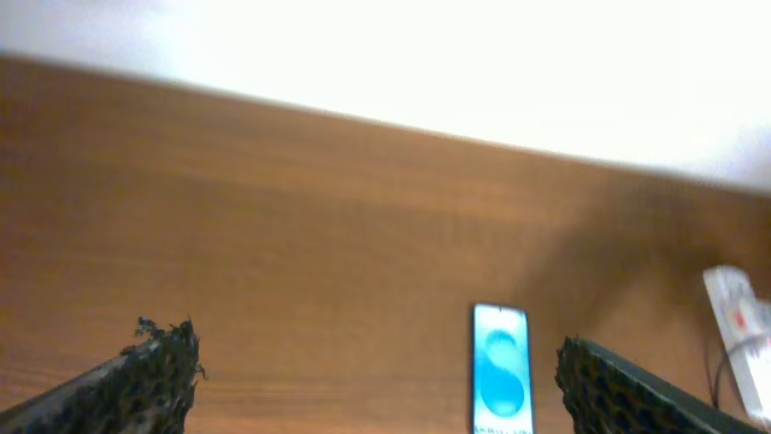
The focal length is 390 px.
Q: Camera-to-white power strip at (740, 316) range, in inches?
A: 21.2 inches
